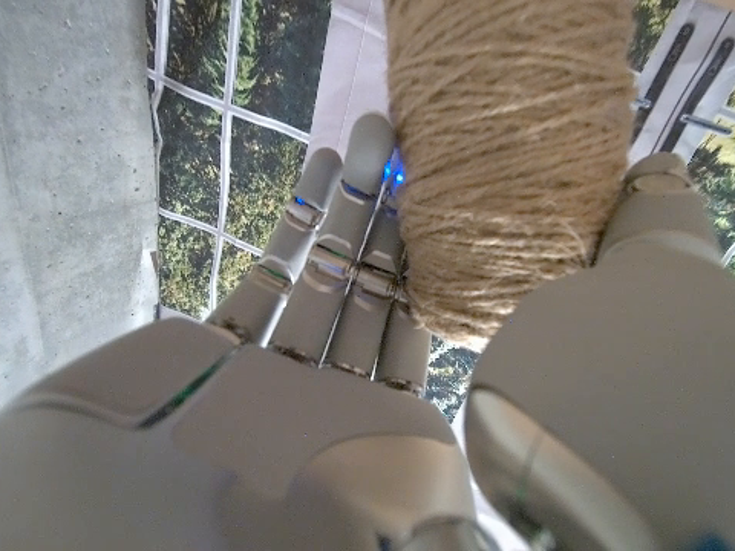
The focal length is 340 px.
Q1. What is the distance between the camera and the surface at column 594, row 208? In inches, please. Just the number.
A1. 3.2

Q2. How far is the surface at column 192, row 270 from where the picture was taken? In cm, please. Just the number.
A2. 67.5

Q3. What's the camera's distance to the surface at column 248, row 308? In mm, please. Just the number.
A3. 99

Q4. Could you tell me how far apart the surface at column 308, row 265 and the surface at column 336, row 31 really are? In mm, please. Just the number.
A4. 467

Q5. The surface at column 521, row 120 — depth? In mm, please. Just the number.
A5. 80

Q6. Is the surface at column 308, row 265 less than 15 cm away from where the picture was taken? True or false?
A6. True

